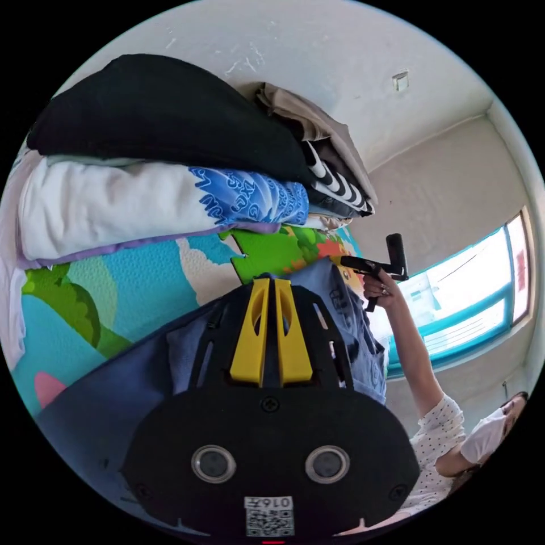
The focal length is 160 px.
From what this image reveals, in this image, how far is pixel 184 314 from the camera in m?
0.176
